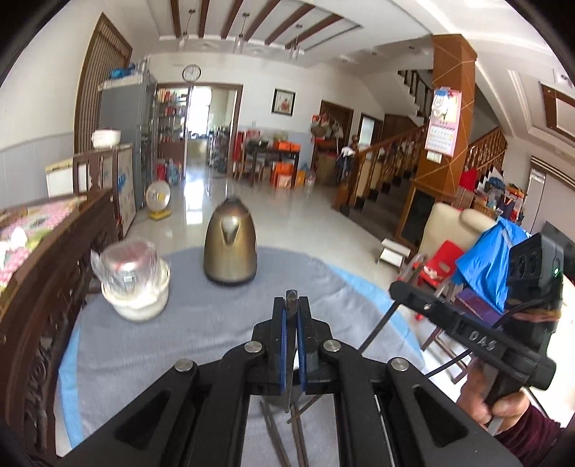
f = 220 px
Question: How long is the bronze electric kettle physically, in centimetres? Tell me briefly.
Answer: around 23 cm

Question: Of the bronze electric kettle and the plastic-wrapped cup, which sits deeper in the scene? Tell me briefly.
Answer: the bronze electric kettle

Question: how far is it the bronze electric kettle @ (230, 248) to the plastic-wrapped cup @ (133, 283)
(in centimetres) Answer in a sentence.
Answer: I get 25 cm.

Question: So how far away from us is the grey tablecloth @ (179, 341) in this picture, in centimetres? Tell me briefly.
Answer: 39 cm from the camera.

